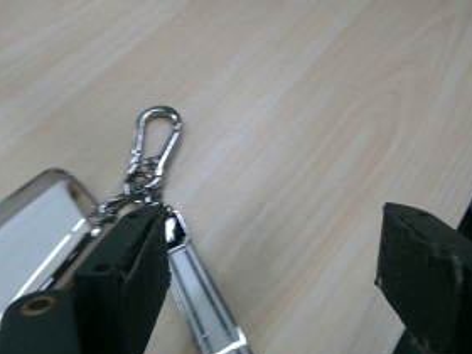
> is the silver carabiner clip at (145, 171) thinner than 4 cm across
Return a boolean.
True
> What's the depth of the silver carabiner clip at (145, 171) in this frame? Report lengths in centimeters. Digits only.
16.7
